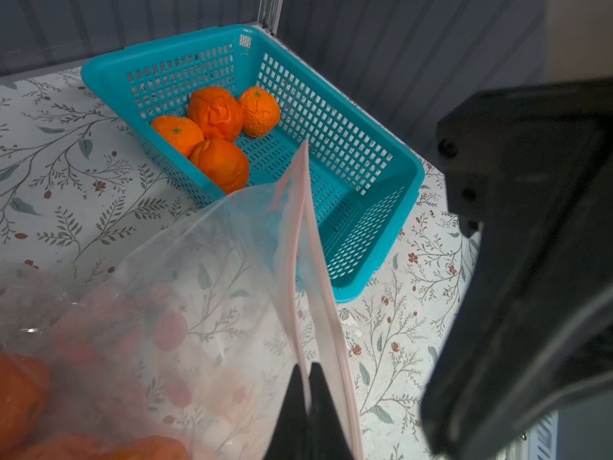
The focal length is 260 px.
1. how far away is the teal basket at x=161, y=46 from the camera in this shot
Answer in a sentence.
From the viewpoint of this photo, the teal basket at x=161, y=46 is 12.1 in away.
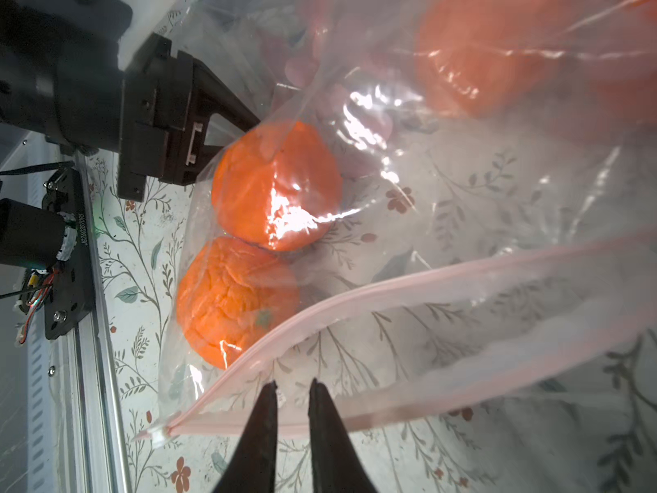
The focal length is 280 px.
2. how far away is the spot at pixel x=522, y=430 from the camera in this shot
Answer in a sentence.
From the viewpoint of this photo, the spot at pixel x=522, y=430 is 5.3 in away.
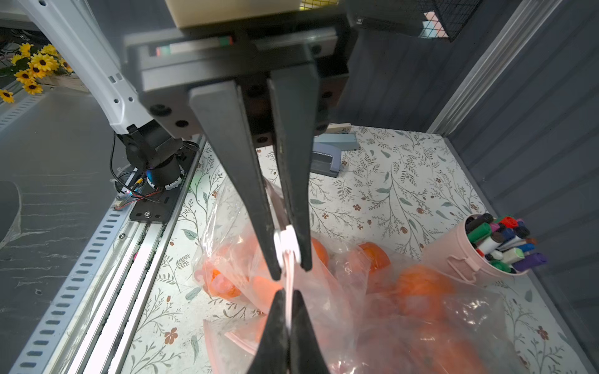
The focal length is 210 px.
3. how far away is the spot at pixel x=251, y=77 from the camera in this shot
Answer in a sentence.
From the viewpoint of this photo, the spot at pixel x=251, y=77 is 3.4 in away.
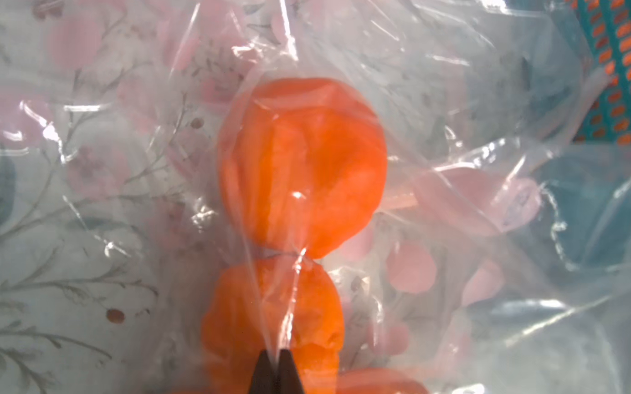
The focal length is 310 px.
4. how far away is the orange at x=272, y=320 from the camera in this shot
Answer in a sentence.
From the viewpoint of this photo, the orange at x=272, y=320 is 4.1 in away.
